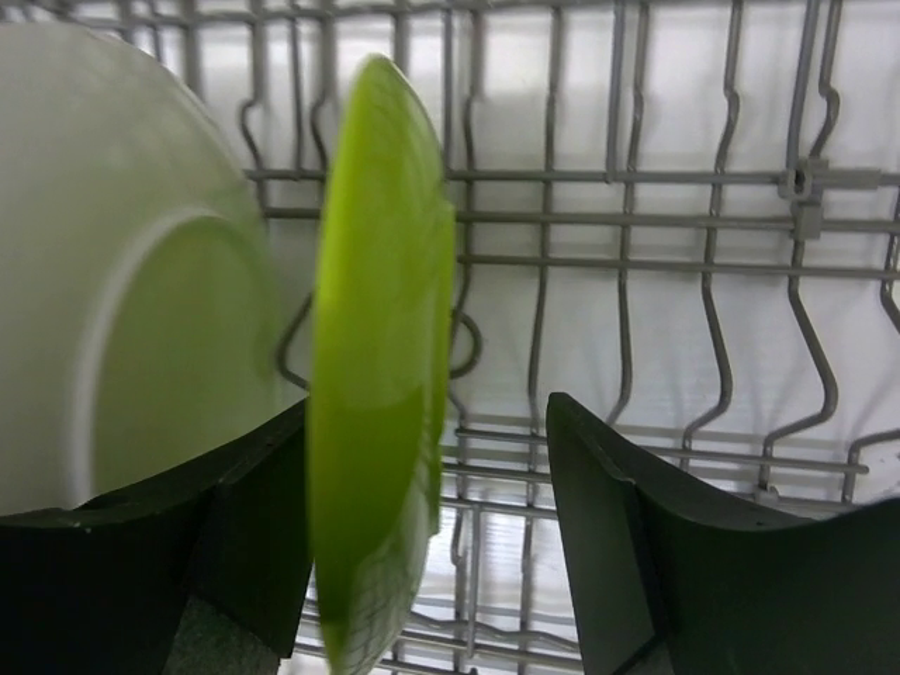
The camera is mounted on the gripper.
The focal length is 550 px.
Q1. Getting the rack at (592, 218) to the lime green plate at (386, 256) means moving it which way on screen, right or left?
A1. Left.

Q2. With a forward move of 20 cm, do the fingertips end up short of where they'd be level with the rack at (592, 218)? Answer yes or no.
A2. No.

Q3. Thinking about the lime green plate at (386, 256), would the rack at (592, 218) need to go farther away from the camera or closer to the camera to end up in the same spot?
A3. Closer.

